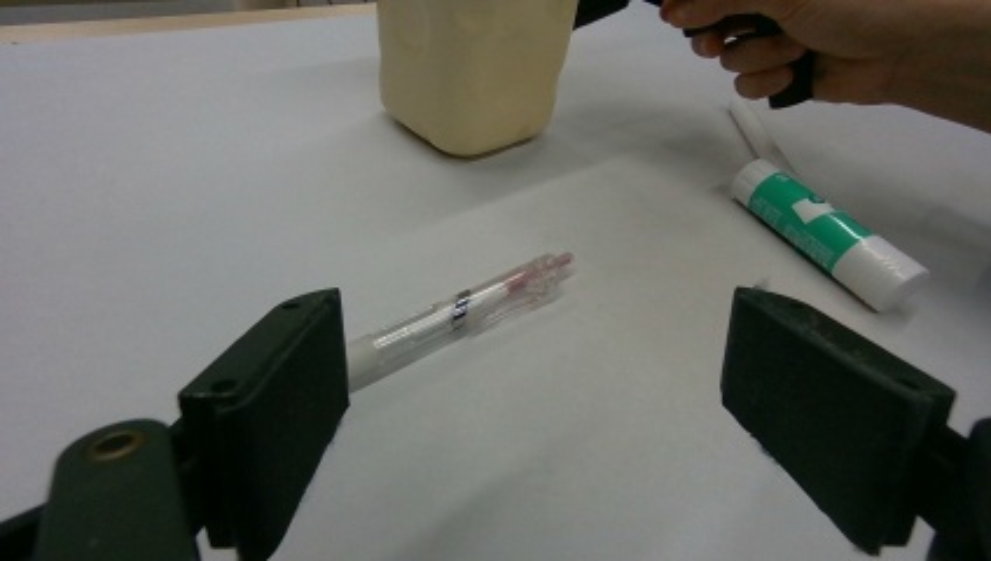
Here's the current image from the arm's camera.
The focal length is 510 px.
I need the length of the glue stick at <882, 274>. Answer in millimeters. 97 millimeters
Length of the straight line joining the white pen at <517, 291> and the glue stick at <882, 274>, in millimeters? 163 millimeters
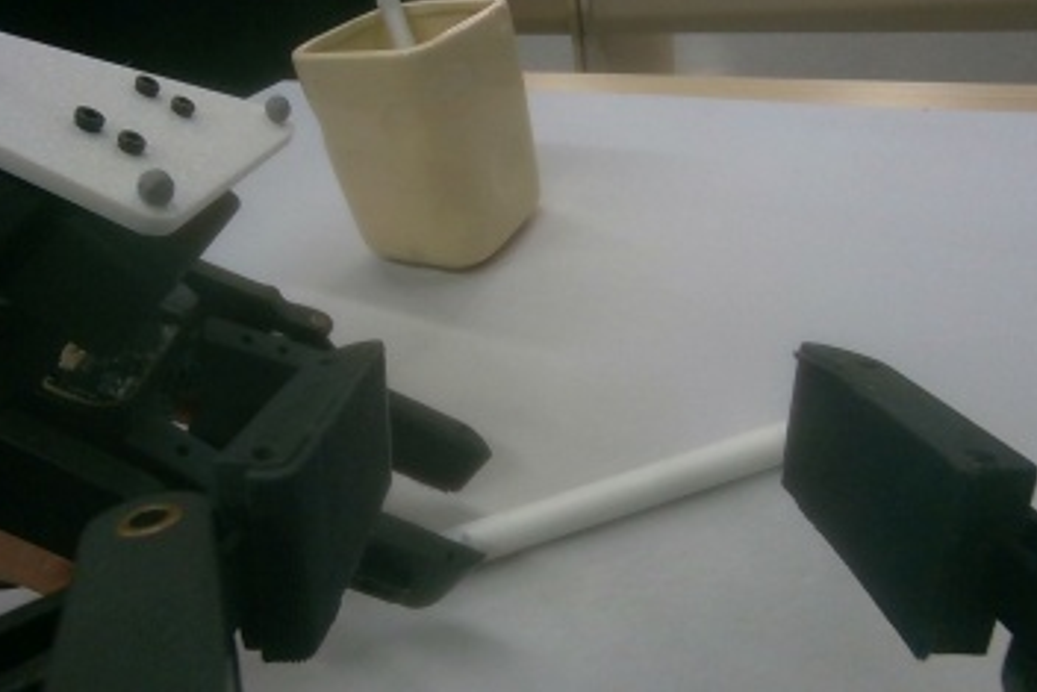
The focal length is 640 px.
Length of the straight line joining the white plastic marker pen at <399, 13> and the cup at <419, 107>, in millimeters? 82 millimeters
